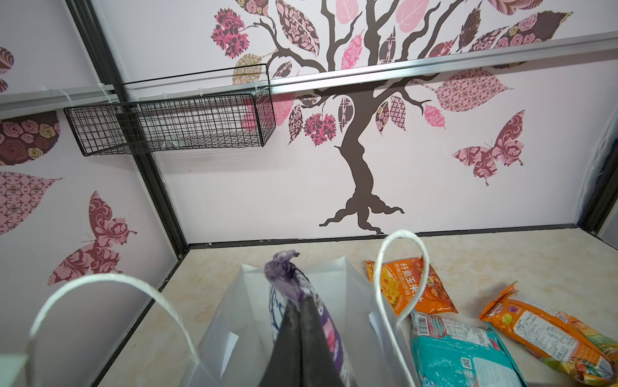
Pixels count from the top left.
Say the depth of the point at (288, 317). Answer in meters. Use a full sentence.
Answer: Seen from the camera, the point at (288, 317) lies at a depth of 0.079 meters.
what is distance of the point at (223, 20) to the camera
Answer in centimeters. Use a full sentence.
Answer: From the viewpoint of this photo, the point at (223, 20) is 47.0 centimeters away.
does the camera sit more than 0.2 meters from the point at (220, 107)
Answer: Yes
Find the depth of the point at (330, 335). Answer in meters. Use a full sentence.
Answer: From the lens, the point at (330, 335) is about 0.089 meters away.
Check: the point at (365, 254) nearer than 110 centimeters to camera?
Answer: Yes
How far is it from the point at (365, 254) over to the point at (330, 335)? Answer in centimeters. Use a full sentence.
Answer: A string stretched from the point at (365, 254) to the point at (330, 335) would measure 53.7 centimeters.
